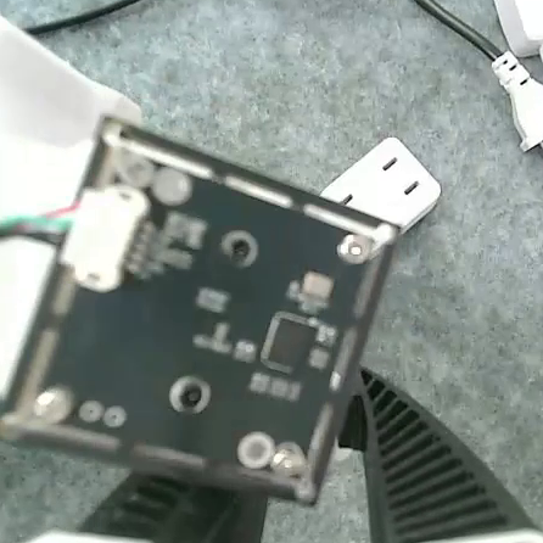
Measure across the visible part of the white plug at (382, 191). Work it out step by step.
Actual size ≈ 3.2 cm
Endpoints: (355, 162), (412, 225)
Size in pixels = sqrt((412 - 355)^2 + (225 - 162)^2) = 85 px
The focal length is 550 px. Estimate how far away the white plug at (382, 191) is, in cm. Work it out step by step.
Distance = focal length * actual size / size in pixels = 550 * 3.2 / 85 = 20.7 cm
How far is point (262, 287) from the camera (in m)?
0.084
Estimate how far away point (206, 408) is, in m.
0.082
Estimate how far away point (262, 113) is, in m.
0.223
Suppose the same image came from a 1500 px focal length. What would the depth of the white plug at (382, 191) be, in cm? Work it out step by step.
Distance = focal length * actual size / size in pixels = 1500 * 3.2 / 85 = 56.5 cm
